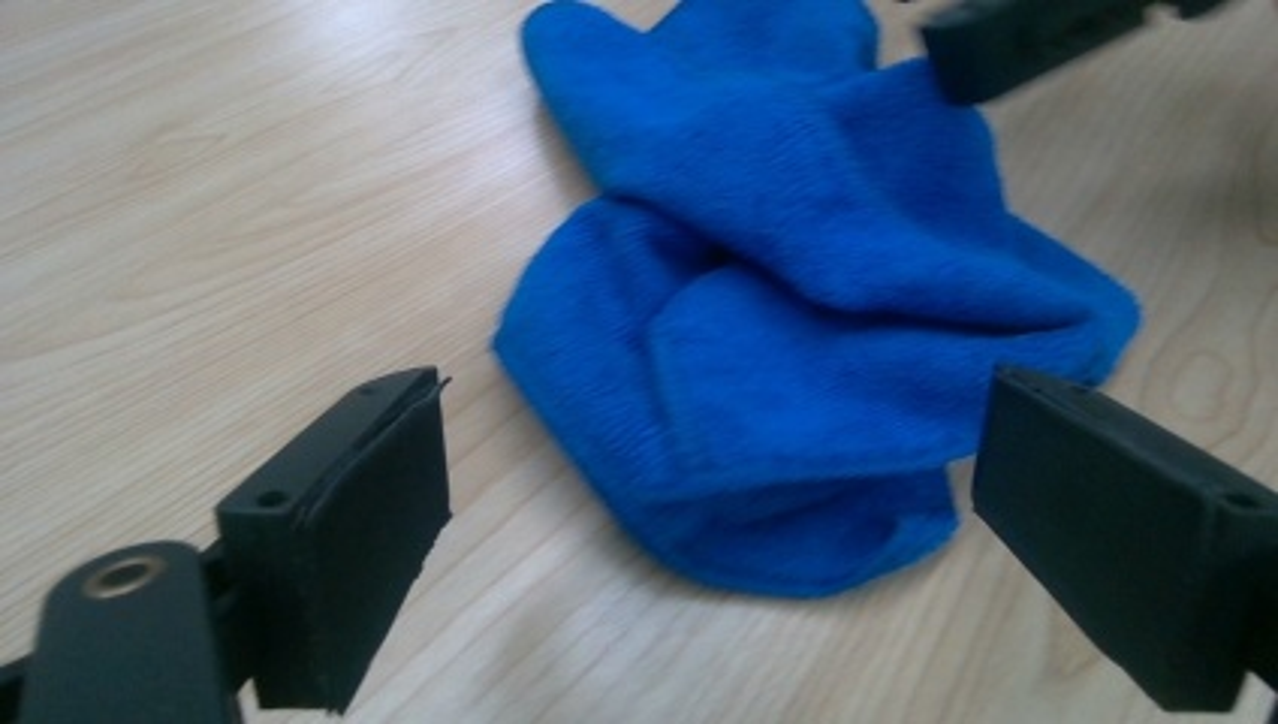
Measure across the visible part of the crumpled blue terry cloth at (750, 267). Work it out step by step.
Actual size ~ 12.5 cm
Edges: (544, 420), (991, 90)
Apparent size = sqrt((991 - 544)**2 + (420 - 90)**2) = 556 px
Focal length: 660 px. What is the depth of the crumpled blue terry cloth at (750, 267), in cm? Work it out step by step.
Depth = focal length * actual size / apparent size = 660 * 12.5 / 556 = 14.8 cm
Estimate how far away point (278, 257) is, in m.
0.193
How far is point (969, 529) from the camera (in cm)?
14.1
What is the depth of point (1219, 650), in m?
0.064
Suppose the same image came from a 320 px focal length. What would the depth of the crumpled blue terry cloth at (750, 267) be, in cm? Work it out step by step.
Depth = focal length * actual size / apparent size = 320 * 12.5 / 556 = 7.2 cm
